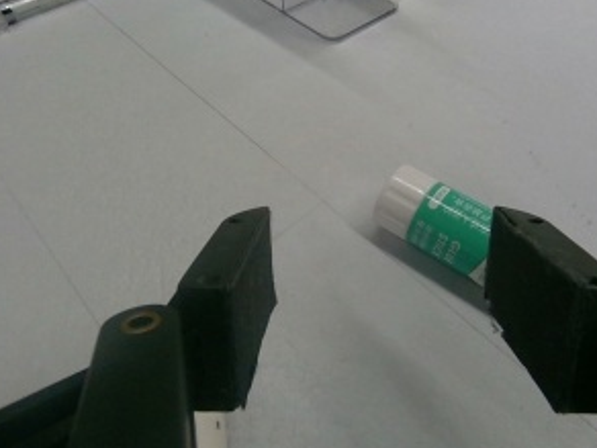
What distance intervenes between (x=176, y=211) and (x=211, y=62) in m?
0.099

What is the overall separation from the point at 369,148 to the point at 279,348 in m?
0.098

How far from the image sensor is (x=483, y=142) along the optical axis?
196 millimetres

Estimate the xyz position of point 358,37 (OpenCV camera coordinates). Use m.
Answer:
(0.035, -0.106, 0.248)

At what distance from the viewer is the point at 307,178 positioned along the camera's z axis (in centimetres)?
19.0

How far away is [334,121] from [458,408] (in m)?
0.134

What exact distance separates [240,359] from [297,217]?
0.107 m

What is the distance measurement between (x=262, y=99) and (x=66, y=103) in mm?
96

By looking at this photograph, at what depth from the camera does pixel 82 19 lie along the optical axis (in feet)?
0.895

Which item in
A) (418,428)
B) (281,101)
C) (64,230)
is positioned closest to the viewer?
(418,428)

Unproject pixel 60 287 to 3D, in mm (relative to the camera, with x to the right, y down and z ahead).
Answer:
(-85, 23, 169)

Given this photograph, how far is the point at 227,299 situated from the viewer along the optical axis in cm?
7.1

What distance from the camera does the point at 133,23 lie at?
0.267 meters

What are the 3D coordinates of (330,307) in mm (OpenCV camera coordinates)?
(12, 29, 156)

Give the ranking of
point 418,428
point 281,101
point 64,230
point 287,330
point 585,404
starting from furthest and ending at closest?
point 281,101 → point 64,230 → point 287,330 → point 418,428 → point 585,404

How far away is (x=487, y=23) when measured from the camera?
251mm

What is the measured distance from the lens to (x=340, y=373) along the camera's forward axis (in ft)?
0.469

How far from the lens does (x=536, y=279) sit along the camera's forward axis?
0.254 ft

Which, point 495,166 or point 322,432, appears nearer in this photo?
point 322,432

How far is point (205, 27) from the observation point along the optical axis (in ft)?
0.857

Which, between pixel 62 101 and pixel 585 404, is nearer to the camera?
pixel 585 404

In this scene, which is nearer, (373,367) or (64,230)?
(373,367)

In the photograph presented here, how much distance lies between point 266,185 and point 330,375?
8.4 cm
